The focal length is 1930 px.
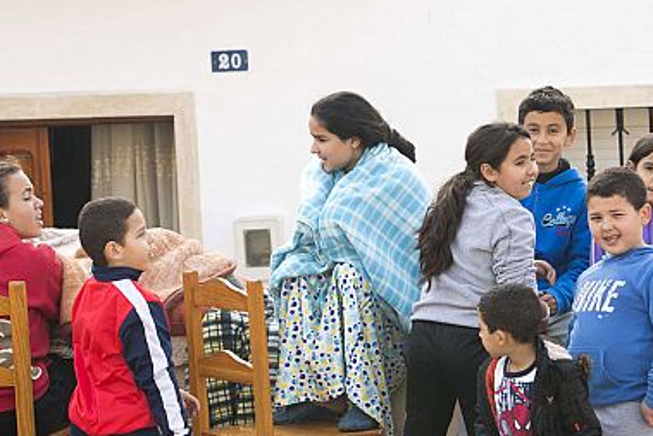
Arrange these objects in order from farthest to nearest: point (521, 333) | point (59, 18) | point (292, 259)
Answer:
point (59, 18) → point (292, 259) → point (521, 333)

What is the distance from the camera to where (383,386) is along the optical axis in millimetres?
7208

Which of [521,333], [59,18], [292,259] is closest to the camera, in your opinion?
[521,333]

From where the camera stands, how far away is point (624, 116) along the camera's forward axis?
40.1 ft

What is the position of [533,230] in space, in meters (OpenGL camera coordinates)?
(0.74, -0.04, -6.85)

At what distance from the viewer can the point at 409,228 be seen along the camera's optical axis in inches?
285

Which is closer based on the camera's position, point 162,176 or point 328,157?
point 328,157

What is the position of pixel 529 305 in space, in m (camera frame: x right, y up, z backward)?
(0.66, -0.29, -6.26)

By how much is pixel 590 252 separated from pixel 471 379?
86cm

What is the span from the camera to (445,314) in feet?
22.6

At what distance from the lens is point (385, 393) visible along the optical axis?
721cm

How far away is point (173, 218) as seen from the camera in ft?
43.4

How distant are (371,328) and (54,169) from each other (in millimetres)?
6593

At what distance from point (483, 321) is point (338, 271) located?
1.01m

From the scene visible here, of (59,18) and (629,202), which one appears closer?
(629,202)

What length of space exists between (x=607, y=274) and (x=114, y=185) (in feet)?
23.5

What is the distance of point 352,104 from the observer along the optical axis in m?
7.28

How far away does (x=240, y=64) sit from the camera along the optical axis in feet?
41.2

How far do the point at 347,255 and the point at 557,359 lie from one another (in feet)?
4.05

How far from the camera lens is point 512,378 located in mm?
6356

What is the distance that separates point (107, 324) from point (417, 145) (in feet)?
19.7

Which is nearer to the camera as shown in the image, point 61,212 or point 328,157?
point 328,157

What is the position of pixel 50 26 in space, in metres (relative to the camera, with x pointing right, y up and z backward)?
(-1.82, 1.26, -12.76)
